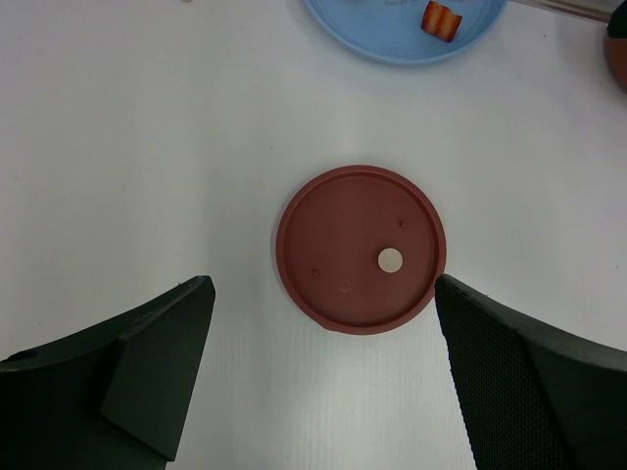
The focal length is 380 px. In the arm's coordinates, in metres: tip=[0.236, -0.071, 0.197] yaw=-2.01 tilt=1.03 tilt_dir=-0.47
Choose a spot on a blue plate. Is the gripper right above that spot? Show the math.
Blue plate: at (382, 29)
Going straight down, the gripper lands at: (313, 292)
Gap right in the image: about 0.065 m
Gap up in the image: about 0.244 m
Image right, in the arm's axes = (cos(yaw), sin(yaw)) = (cos(-2.01), sin(-2.01)) = (-0.425, -0.905)
Image up, in the arm's axes = (-sin(yaw), cos(yaw)) = (0.905, -0.425)
Move = gap right * image right + gap up * image up = 0.065 * (-0.425, -0.905) + 0.244 * (0.905, -0.425) = (0.193, -0.163) m
New position = tip + move = (0.236, -0.071) + (0.193, -0.163) = (0.429, -0.234) m
Distance to move = sqrt(0.193^2 + (-0.163)^2) = 0.253 m
Lined up (within 0.02 m)? 0.253 >= 0.02, so no
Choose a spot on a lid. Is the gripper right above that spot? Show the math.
Lid: at (362, 245)
Going straight down, the gripper lands at: (313, 292)
Gap right in the image: about 0.042 m
Gap up in the image: about 0.041 m
Image right, in the arm's axes = (cos(yaw), sin(yaw)) = (cos(-2.01), sin(-2.01)) = (-0.425, -0.905)
Image up, in the arm's axes = (-sin(yaw), cos(yaw)) = (0.905, -0.425)
Move = gap right * image right + gap up * image up = 0.042 * (-0.425, -0.905) + 0.041 * (0.905, -0.425) = (0.019, -0.055) m
New position = tip + move = (0.236, -0.071) + (0.019, -0.055) = (0.255, -0.126) m
Distance to move = sqrt(0.019^2 + (-0.055)^2) = 0.058 m
Lined up (within 0.02 m)? 0.058 >= 0.02, so no
